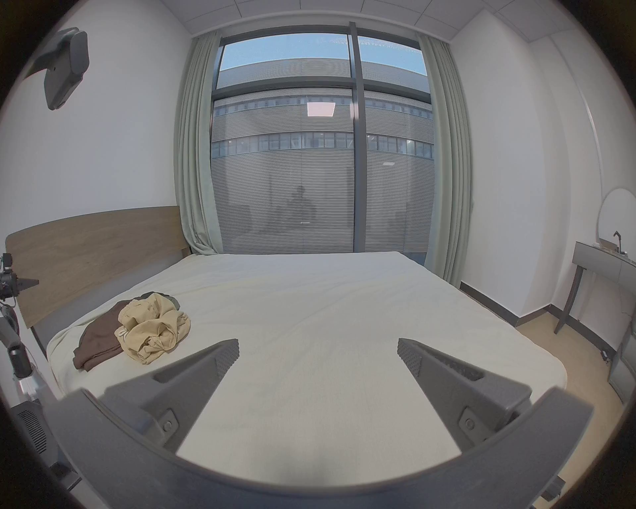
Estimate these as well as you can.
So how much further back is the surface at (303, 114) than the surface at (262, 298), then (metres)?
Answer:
Roughly 0.6 meters
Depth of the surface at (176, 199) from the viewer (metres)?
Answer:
Roughly 1.2 meters
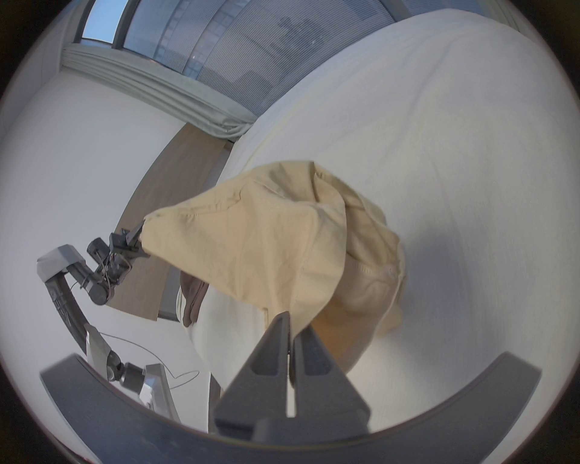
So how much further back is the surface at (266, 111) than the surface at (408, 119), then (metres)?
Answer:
Roughly 0.8 meters
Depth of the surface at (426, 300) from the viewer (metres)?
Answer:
Roughly 0.1 meters
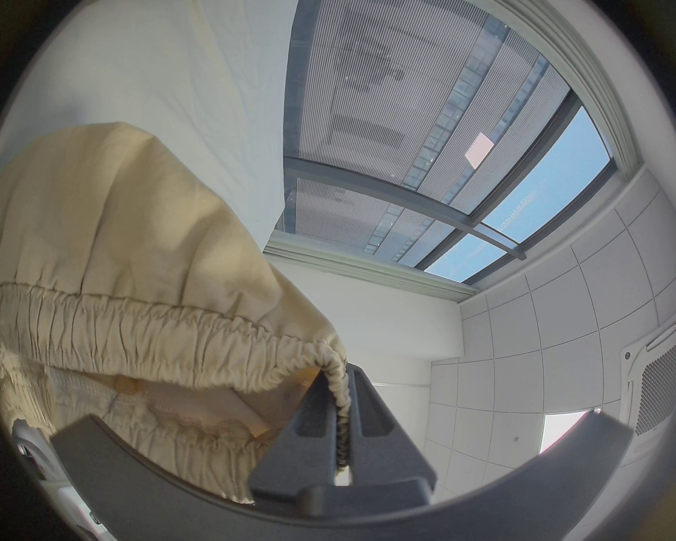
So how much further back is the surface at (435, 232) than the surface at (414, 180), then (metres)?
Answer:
Roughly 0.3 meters
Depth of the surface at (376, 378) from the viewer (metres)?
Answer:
Roughly 2.2 meters
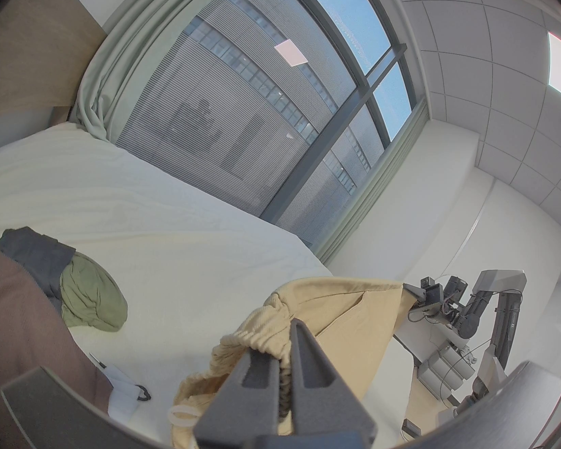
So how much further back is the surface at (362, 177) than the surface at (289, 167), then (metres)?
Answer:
Roughly 0.5 meters
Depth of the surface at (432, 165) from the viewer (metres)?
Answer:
Roughly 1.7 meters
